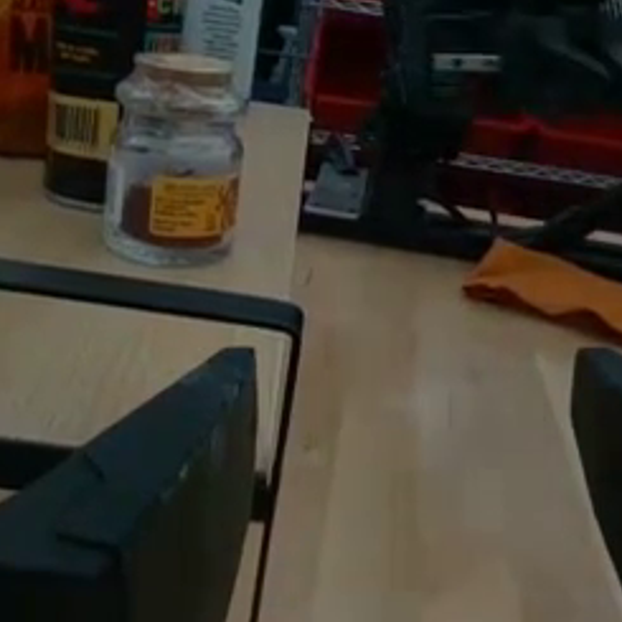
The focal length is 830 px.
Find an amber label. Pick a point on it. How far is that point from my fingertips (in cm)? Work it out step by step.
Where the fingertips would meet: pixel (421, 387), depth: about 11.0 cm
Amber label: pixel (191, 201), depth: about 24.7 cm
Forward = object depth - fingertip depth = 24.7 - 11.0 = 13.7 cm
Right of the fingertips: about -5.6 cm
Down from the fingertips: about -3.2 cm
Total distance = sqrt(forward^2 + right^2 + down^2) = sqrt(13.7^2 + (-5.6)^2 + (-3.2)^2) = 15.1 cm
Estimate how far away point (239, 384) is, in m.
0.092
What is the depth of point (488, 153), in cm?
211.7
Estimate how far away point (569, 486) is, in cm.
43.6
